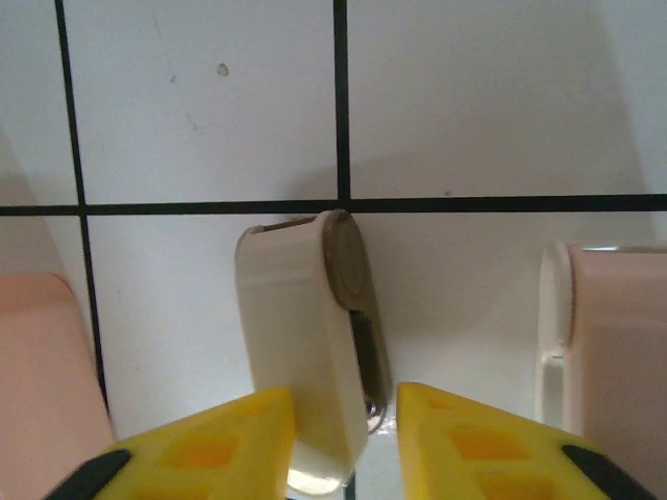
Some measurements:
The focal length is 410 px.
[request] What distance is the spot at (x=73, y=227) from the camera at (millimeters)?
[reply] About 152mm.
[request] What distance is the spot at (x=467, y=65) from the camera at (millimeters)?
[reply] About 102mm.
[request] What distance is the spot at (x=384, y=136) from the camera at (millimeters)?
[reply] About 111mm.
[request] What distance is the spot at (x=371, y=379) from the camera at (millimeters)?
[reply] About 113mm.
[request] What distance is the spot at (x=47, y=396) from the camera at (millimeters)?
[reply] About 135mm.
